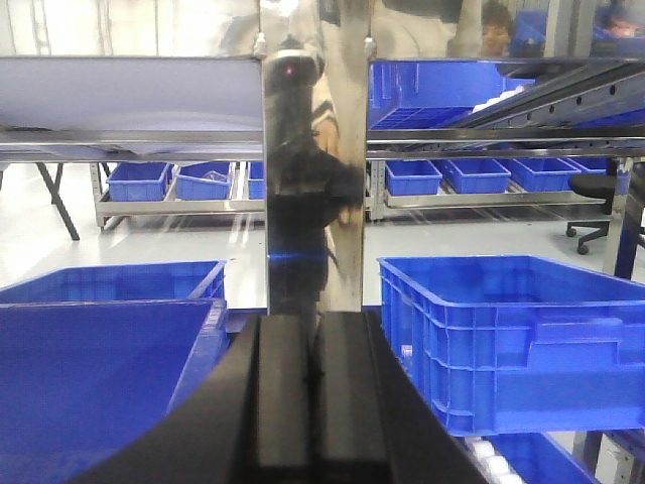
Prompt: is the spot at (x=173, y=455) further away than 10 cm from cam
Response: Nope.

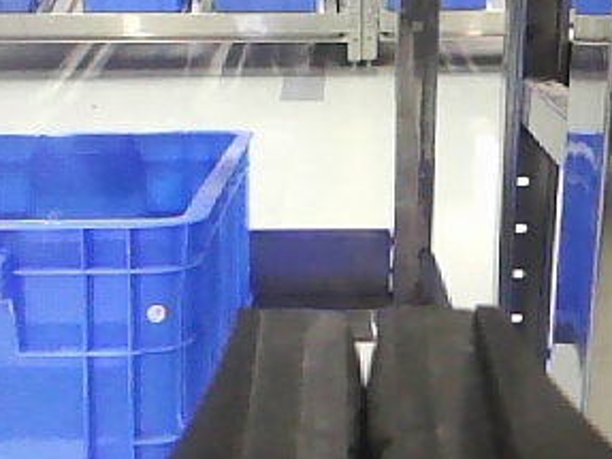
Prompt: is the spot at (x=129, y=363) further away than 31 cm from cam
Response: Yep.

